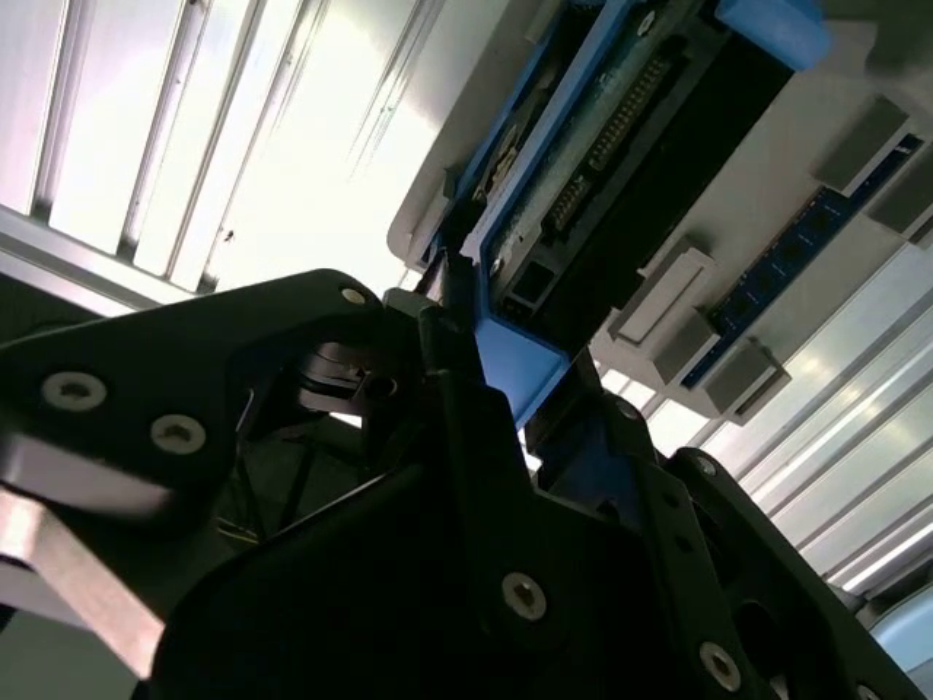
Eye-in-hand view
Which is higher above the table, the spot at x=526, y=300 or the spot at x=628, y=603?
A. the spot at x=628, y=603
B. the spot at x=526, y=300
A
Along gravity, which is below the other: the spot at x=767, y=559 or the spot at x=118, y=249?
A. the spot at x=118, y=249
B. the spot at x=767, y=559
A
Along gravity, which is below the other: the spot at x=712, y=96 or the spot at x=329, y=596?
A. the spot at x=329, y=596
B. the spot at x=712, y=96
B
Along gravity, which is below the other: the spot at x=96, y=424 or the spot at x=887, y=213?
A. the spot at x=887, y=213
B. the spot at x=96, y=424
A
